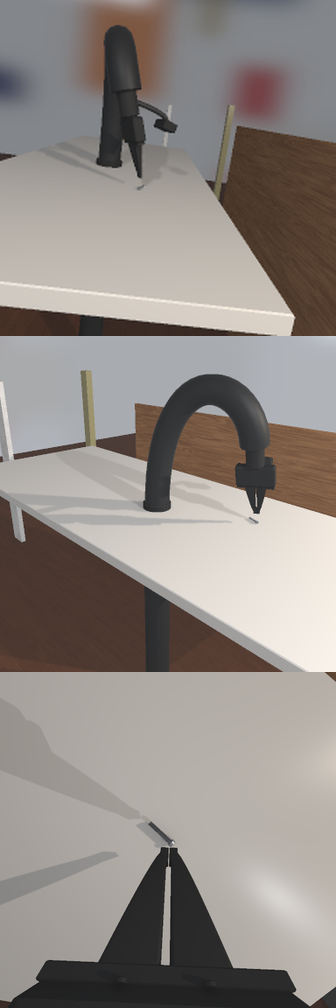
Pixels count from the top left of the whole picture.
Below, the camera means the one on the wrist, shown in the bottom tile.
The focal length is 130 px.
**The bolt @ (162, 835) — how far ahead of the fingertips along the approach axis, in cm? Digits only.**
2.6

